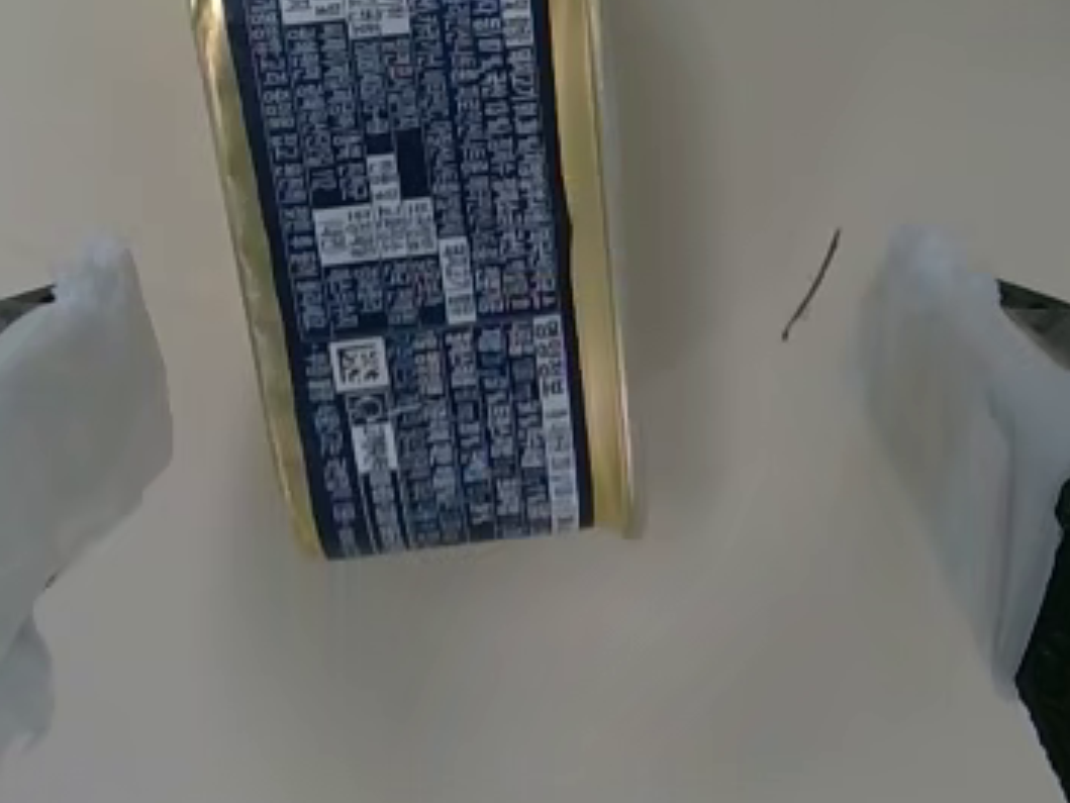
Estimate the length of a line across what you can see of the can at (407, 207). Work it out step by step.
Physical size: about 4.7 cm
Opposite edges: (232, 223), (606, 189)
Size in pixels = sqrt((606 - 232)^2 + (223 - 189)^2) = 376 px
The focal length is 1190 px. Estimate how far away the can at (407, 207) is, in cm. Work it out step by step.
Distance from the camera = focal length * physical size / size in pixels = 1190 * 4.7 / 376 = 14.9 cm
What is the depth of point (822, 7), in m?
0.20
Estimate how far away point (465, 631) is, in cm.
22.9
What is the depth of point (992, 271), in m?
0.23
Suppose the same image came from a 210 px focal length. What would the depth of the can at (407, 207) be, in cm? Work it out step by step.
Distance from the camera = focal length * physical size / size in pixels = 210 * 4.7 / 376 = 2.6 cm
